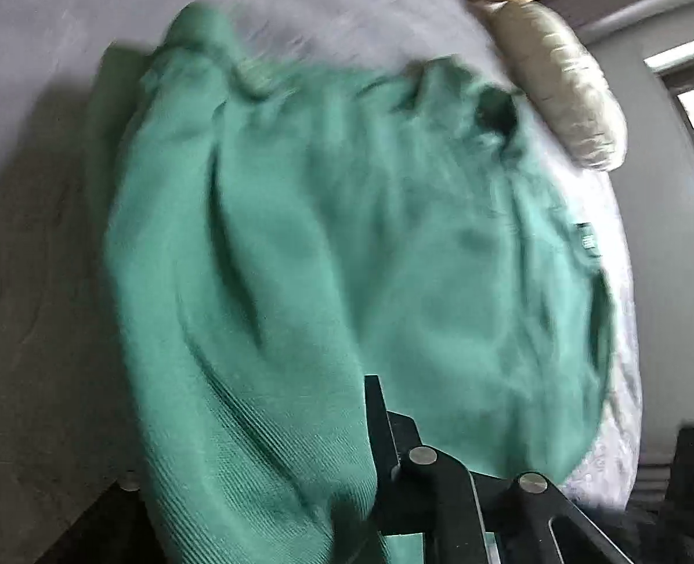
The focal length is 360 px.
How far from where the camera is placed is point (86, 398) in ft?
0.375

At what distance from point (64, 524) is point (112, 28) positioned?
0.874ft

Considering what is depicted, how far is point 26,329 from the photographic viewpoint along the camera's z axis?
10.5cm

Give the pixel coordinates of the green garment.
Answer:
[331, 245]

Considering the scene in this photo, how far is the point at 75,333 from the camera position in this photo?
4.65 inches

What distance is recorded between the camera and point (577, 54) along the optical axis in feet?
1.491

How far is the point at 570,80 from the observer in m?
0.439

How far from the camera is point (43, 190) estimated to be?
11.8 cm

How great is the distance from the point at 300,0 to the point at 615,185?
4.690 ft

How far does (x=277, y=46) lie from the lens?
21.2 cm

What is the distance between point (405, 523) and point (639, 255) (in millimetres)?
1463

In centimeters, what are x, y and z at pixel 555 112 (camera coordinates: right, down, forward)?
(36.5, -29.8, 50.2)

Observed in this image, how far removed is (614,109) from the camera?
0.481 m

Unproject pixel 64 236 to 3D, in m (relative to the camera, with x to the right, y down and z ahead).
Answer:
(-0.124, -0.022, 0.122)
